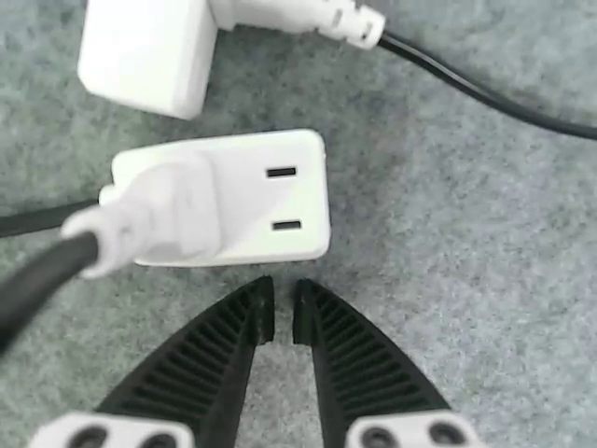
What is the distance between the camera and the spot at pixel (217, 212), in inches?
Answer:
roughly 3.8 inches
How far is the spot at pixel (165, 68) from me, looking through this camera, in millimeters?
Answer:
roughly 83 millimeters
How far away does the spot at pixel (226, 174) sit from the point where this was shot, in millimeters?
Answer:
roughly 95 millimeters
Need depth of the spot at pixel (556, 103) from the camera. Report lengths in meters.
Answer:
roughly 0.115 meters
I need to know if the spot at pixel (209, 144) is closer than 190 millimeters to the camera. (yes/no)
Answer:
yes
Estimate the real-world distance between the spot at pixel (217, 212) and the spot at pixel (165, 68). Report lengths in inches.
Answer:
roughly 1.2 inches
